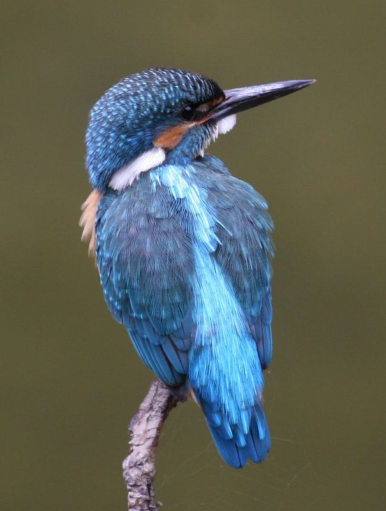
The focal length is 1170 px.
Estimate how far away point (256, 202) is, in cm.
40.9
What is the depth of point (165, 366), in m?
0.389
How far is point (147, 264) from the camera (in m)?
0.390
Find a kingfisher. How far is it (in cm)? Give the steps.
Location: (185, 243)
Edge pixels: (147, 71), (233, 467)
Span in the image = √((233 - 147)² + (467 - 71)²) = 405 px
Actual span ≈ 13.7 cm
Depth = focal length × actual span / span in the image = 1170 × 13.7 / 405 = 39.6 cm
